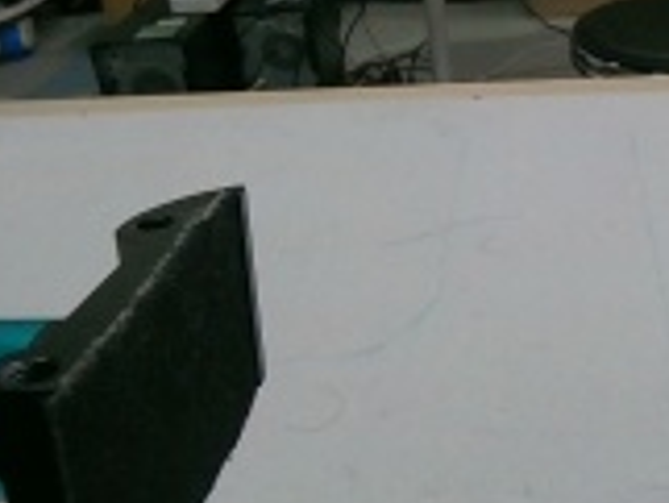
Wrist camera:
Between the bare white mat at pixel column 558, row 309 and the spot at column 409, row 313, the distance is 0.05 m.
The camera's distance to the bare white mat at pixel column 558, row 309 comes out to 0.28 m.
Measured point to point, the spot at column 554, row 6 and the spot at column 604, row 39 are 1.54 m apart.
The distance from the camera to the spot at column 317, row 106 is 0.45 m.
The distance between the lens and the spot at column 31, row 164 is 0.44 m.
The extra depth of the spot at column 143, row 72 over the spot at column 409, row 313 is 1.36 m.
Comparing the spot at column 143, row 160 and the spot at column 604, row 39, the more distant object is the spot at column 604, row 39.
